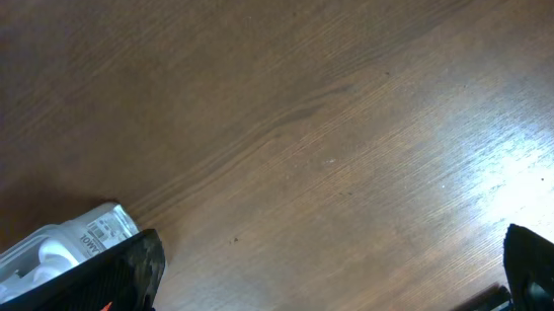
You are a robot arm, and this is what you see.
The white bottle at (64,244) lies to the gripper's left.
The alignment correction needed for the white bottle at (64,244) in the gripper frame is 24.1 cm left and 15.4 cm down.
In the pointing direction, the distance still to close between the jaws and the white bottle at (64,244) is 15.7 cm.
